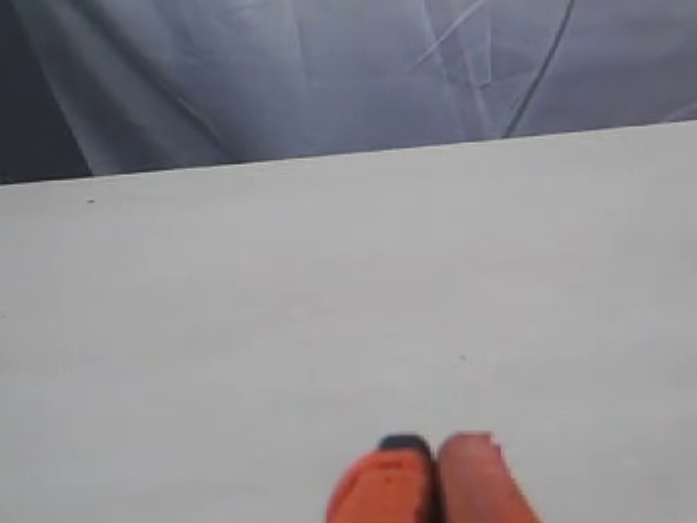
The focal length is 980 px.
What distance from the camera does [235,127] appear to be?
908 millimetres

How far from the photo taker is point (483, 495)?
98 millimetres

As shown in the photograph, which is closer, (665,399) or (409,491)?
(409,491)

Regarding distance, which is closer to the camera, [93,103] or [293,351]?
[293,351]

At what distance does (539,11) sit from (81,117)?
47.9 cm

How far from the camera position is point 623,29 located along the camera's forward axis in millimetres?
803

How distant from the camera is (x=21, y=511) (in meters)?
0.418

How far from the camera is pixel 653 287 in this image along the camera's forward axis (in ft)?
1.678

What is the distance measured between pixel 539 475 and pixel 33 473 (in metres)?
0.215

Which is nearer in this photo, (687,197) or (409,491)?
(409,491)

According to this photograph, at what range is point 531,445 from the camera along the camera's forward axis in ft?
1.360

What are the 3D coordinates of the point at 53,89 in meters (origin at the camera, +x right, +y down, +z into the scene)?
(-0.291, -0.171, 1.007)

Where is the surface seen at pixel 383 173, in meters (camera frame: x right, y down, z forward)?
(0.024, -0.060, 0.671)

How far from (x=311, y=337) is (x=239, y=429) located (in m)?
0.073

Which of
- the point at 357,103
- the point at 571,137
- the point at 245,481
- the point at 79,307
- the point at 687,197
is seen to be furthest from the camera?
the point at 357,103

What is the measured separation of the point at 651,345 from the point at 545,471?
0.103 meters

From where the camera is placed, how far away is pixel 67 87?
991mm

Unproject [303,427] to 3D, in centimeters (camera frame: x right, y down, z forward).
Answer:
(-2.0, 7.4, 44.2)

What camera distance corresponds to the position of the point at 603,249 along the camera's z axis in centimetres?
55.0

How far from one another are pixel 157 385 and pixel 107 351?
4.6 cm

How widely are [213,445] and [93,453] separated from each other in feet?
0.172

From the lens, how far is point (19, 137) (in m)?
1.087

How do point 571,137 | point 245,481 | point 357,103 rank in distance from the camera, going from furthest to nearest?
point 357,103
point 571,137
point 245,481
